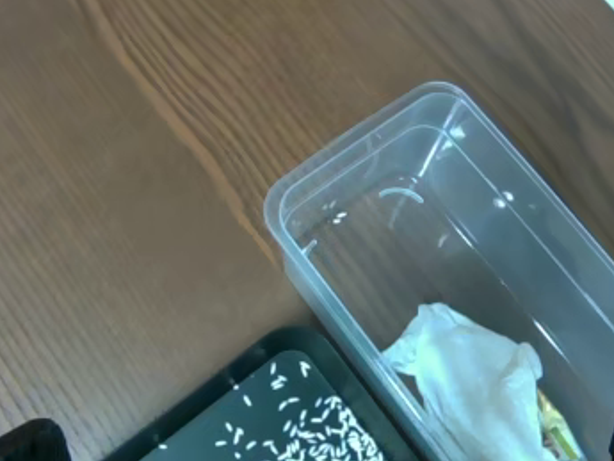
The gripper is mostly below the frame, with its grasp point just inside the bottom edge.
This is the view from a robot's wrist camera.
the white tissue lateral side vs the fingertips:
Right
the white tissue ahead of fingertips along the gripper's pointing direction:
21.7cm
